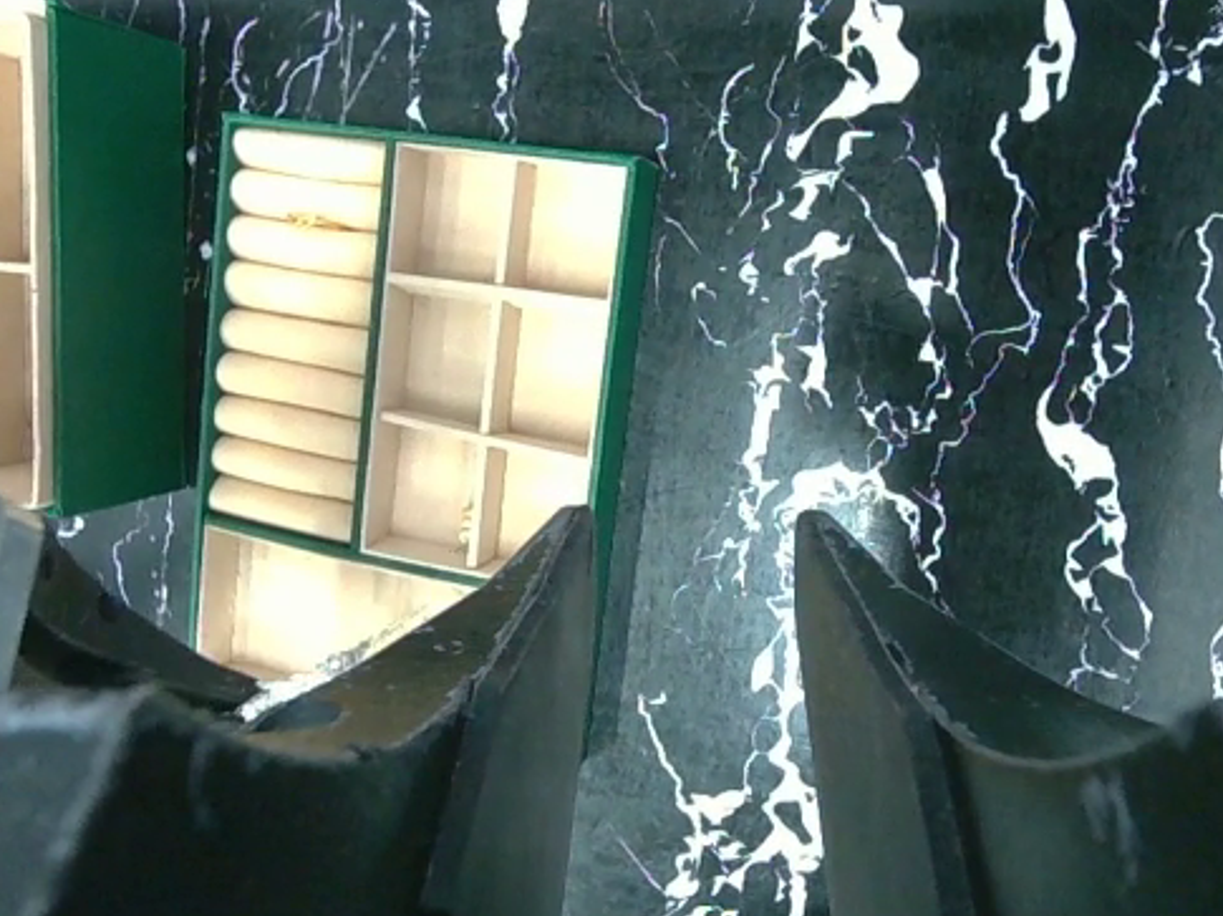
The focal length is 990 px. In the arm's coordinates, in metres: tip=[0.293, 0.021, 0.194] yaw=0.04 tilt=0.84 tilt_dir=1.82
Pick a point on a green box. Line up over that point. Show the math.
Green box: at (34, 117)
Spot straight below the gripper: (828, 427)
Offset right in the picture ≈ -0.249 m
Offset up in the picture ≈ 0.104 m
Picture right, in the arm's axes = (cos(yaw), sin(yaw)) = (cos(0.04), sin(0.04)) = (0.999, 0.040)
Picture up, in the arm's axes = (-sin(yaw), cos(yaw)) = (-0.040, 0.999)
Move = offset right × picture right + offset up × picture up = -0.249 × (0.999, 0.040) + 0.104 × (-0.040, 0.999) = (-0.253, 0.094) m
Target = tip + move = (0.293, 0.021) + (-0.253, 0.094) = (0.040, 0.115) m
Length of the move = √((-0.253)² + 0.094²) = 0.270 m
Lined up before moving (within 0.02 m)? 0.270 ≥ 0.02, so no
